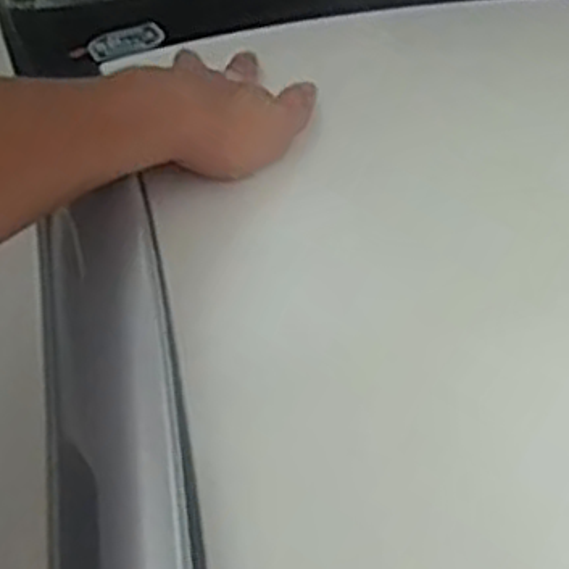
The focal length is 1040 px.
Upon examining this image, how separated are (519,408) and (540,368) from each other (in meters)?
0.042

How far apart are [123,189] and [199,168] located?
4.8 cm

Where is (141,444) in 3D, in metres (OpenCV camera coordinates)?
(-0.053, 0.059, 0.385)

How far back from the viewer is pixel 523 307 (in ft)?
3.128

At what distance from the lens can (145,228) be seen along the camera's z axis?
0.465m

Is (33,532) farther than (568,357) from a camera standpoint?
No

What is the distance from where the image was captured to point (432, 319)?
3.108 ft

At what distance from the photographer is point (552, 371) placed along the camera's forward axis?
0.969 meters

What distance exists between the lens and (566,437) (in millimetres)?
975

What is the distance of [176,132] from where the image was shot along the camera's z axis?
0.491 metres

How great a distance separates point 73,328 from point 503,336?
577mm

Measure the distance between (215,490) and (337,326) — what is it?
0.182 meters

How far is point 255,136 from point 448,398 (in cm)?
49.5

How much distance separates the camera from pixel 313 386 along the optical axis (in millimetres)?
938

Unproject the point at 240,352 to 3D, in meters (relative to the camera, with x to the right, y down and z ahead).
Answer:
(-0.037, 0.058, 0.888)

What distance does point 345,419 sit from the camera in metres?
0.960

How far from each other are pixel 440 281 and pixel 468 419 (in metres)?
0.139

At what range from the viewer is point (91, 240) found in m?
0.485

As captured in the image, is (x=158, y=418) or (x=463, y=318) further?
(x=463, y=318)

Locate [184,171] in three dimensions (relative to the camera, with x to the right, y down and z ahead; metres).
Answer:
(-0.052, -0.058, 0.535)

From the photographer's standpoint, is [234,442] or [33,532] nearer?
[33,532]
